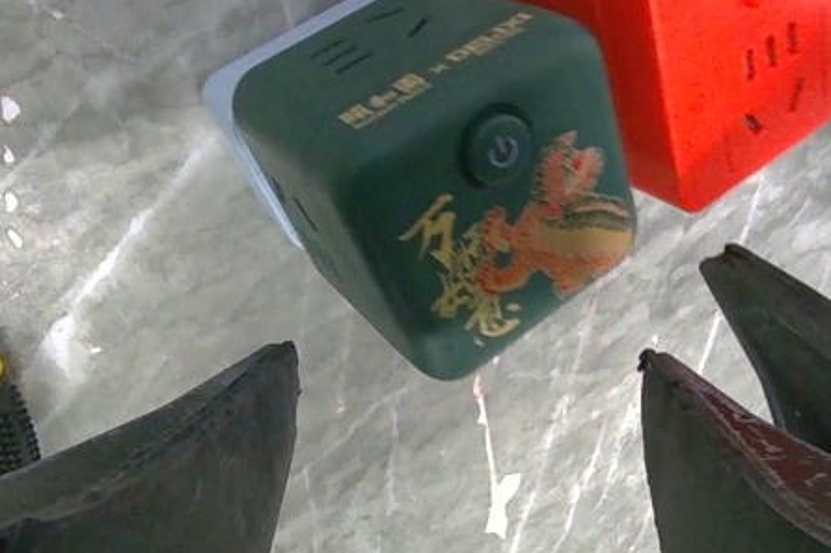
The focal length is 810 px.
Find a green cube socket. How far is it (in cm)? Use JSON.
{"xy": [431, 172], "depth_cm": 13.3}
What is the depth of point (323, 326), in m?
0.24
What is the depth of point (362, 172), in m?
0.13
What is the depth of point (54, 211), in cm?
18.3
